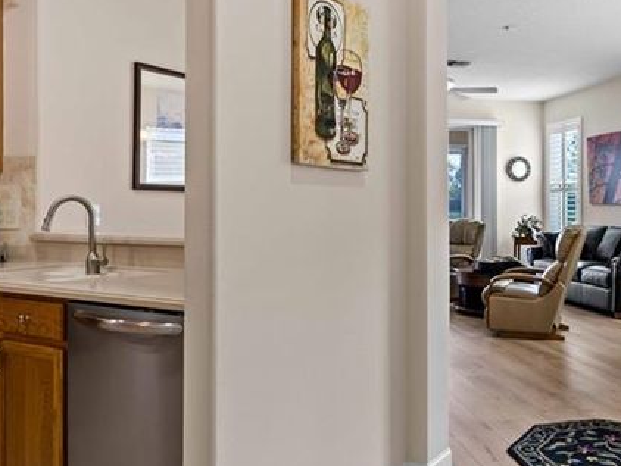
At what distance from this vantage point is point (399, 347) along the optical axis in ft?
8.94

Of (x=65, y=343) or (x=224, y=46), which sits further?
(x=65, y=343)

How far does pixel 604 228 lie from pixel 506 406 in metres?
4.68

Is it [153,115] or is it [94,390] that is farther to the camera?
[153,115]

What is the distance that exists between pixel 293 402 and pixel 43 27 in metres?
2.63

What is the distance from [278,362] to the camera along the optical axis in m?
2.08

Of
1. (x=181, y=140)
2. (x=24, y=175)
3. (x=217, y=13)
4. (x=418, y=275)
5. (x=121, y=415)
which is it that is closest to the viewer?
(x=217, y=13)

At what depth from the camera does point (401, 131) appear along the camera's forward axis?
2.70m

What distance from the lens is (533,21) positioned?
223 inches

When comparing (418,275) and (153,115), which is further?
(153,115)

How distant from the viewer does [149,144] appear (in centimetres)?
425

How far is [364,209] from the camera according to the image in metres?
2.48

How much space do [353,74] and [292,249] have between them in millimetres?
688

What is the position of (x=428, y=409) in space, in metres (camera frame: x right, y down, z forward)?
(0.49, 0.70, 2.70)

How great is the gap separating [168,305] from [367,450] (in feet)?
3.18

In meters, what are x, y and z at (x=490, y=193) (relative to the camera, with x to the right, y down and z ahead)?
(2.75, -0.61, 9.85)

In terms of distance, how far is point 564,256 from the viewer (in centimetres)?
549

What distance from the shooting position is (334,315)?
2325 mm

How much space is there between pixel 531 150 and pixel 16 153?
7.89m

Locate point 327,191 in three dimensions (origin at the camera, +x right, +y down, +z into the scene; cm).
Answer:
(7, -14, 228)

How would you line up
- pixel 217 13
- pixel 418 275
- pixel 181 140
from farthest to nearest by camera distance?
pixel 181 140
pixel 418 275
pixel 217 13

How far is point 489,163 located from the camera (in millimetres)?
9852

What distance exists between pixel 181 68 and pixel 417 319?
2.57 m
